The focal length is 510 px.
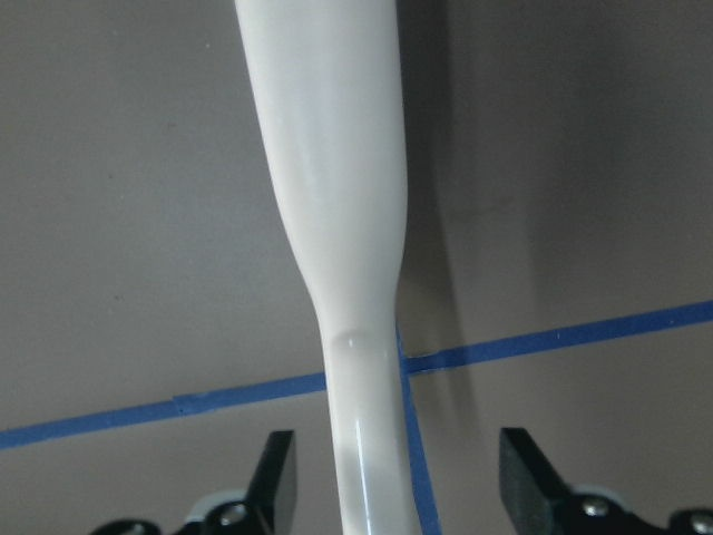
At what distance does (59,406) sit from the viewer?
9.36 inches

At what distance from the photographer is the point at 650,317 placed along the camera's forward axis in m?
0.215

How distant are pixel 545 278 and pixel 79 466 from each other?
237 millimetres

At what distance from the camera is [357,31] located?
0.411ft

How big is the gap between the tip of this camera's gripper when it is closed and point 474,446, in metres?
0.097

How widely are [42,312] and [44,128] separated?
79mm

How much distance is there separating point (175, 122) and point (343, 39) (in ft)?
0.287

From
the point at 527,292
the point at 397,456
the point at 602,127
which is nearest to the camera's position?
the point at 397,456

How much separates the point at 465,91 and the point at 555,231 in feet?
0.213

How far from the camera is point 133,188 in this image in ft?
0.642

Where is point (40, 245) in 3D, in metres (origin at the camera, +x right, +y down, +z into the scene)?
(-0.129, -0.007, 0.206)

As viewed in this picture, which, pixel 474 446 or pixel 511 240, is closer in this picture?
pixel 511 240

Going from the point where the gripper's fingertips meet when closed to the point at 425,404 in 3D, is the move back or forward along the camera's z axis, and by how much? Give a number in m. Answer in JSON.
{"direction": "forward", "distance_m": 0.075}

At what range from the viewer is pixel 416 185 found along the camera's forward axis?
0.194 metres

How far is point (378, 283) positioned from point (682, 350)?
15.5 centimetres

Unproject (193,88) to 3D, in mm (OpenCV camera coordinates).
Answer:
(-60, -61, 180)

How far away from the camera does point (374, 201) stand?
0.140 meters

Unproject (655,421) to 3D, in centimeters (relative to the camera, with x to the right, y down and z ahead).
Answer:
(13.5, 7.3, 23.7)

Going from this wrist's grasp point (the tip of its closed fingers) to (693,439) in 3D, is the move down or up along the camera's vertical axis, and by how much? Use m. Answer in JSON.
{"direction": "down", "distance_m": 0.023}

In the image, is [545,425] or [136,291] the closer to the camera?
[136,291]

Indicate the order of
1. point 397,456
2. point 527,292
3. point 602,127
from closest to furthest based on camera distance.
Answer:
point 397,456, point 602,127, point 527,292

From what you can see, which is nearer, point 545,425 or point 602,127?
point 602,127

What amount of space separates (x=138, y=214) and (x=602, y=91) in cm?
17.7

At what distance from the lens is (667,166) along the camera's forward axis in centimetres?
19.0

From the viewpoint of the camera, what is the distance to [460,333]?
0.721ft

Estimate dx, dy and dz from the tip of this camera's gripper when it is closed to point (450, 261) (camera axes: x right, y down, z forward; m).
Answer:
(0.024, -0.061, 0.047)

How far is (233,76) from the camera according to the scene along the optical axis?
178mm
